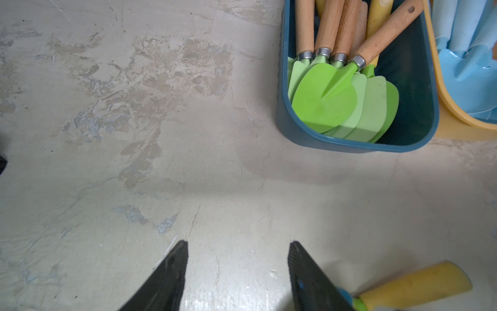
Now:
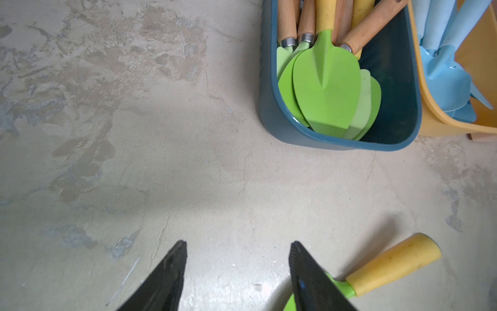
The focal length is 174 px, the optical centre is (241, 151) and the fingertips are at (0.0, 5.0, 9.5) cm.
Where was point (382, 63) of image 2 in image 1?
[402, 68]
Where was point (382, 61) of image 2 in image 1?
[401, 66]
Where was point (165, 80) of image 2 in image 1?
[199, 96]
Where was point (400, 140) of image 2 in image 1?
[415, 140]
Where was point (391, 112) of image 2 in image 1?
[410, 115]
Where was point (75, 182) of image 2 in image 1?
[134, 174]
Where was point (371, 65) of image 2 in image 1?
[390, 71]
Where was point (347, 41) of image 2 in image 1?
[360, 52]
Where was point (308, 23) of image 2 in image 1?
[324, 39]
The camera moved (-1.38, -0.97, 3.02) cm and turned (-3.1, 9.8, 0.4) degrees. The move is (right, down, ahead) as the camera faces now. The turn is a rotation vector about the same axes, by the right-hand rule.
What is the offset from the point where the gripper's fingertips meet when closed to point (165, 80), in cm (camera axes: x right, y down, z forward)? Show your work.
Match in image 1: (199, 96)
Lens distortion: small
Without the rotation = (199, 96) rotated by (3.1, -9.8, -0.4) degrees = (164, 82)
Shift in y = 82 - 80 = 2 px, too small to triangulate
Depth: about 18.8 cm
Right of the camera: about -8.2 cm
Down from the camera: about -7.2 cm
From the fingertips = (right, down, depth) - fingertips = (-8.2, -7.2, 18.8) - (0.0, 5.0, 9.5) = (-8.2, -12.2, 9.3) cm
Between the fingers? no
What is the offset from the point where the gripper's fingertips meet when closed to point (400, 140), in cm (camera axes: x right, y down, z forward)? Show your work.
Match in image 1: (415, 140)
Lens distortion: small
Without the rotation = (415, 140) rotated by (3.1, -9.8, -0.4) degrees = (364, 132)
Shift in x = 364 - 400 = -36 px
Pixels from centre = 364 - 241 = 123 px
Depth = (focal length * move right - pixels from centre * move ahead) / shift = (174 * (-1.38) - 123 * 3.02) / (-36) = (-240.12 - 371.46) / (-36) = -611.58 / (-36) = 17.0 cm
Right of the camera = (x - centre x) * depth / focal length = (400 - 241) * 17.0 / 174 = 15.5 cm
Down from the camera = (y - centre y) * depth / focal length = (140 - 151) * 17.0 / 174 = -1.1 cm
From the fingertips = (right, down, depth) - fingertips = (15.5, -1.1, 17.0) - (0.0, 5.0, 9.5) = (15.5, -6.1, 7.5) cm
Between the fingers? no
